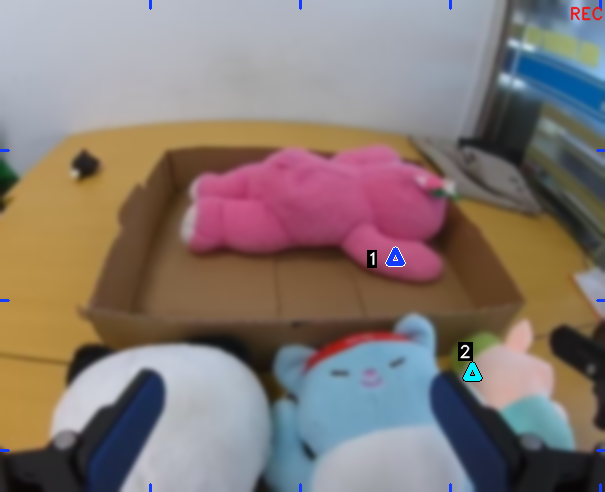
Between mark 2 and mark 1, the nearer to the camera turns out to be mark 2.
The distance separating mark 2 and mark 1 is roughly 17.7 centimetres.
